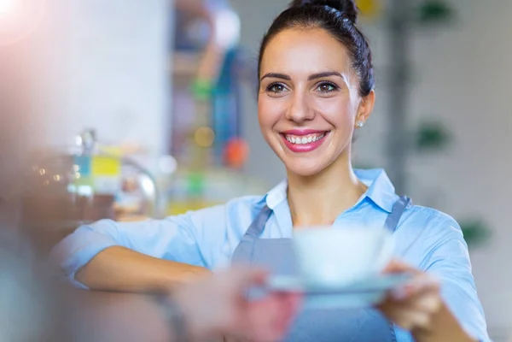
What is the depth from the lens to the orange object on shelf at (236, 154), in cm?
312.9
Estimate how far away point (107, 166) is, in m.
1.42
